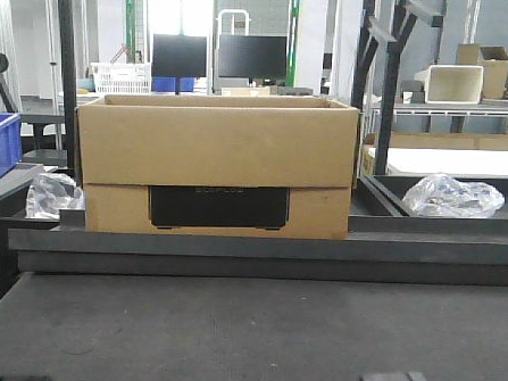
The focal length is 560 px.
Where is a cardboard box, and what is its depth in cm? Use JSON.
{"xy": [218, 147], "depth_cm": 93.6}
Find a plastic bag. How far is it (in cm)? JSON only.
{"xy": [438, 196], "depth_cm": 170.6}
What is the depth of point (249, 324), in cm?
83.0
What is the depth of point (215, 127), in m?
0.925
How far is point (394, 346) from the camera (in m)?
0.781
